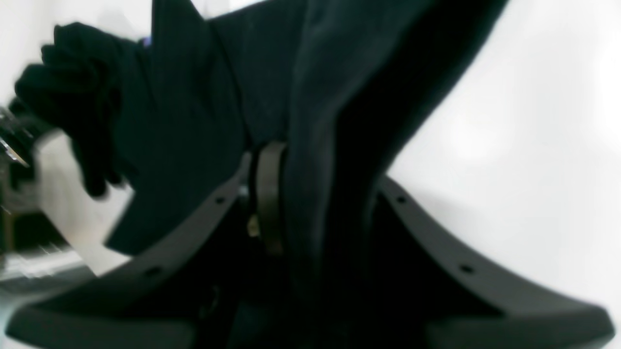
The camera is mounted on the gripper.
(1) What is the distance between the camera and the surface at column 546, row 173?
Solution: Around 11 centimetres.
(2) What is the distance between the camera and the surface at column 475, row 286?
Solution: Around 5 centimetres.
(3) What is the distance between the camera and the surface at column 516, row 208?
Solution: Around 12 centimetres.
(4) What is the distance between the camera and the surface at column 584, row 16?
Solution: Around 10 centimetres.
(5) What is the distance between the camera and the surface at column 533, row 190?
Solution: Around 12 centimetres.
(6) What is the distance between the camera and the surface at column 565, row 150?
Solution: Around 11 centimetres.
